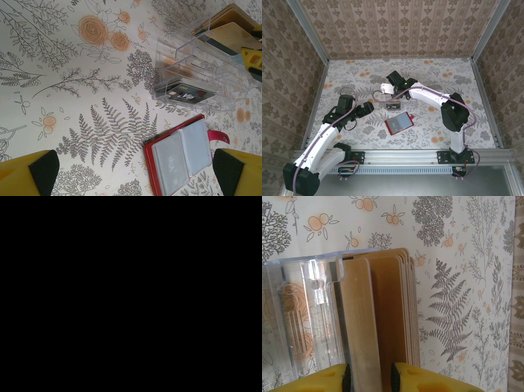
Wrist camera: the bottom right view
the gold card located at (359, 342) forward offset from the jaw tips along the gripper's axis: 1.6 cm.
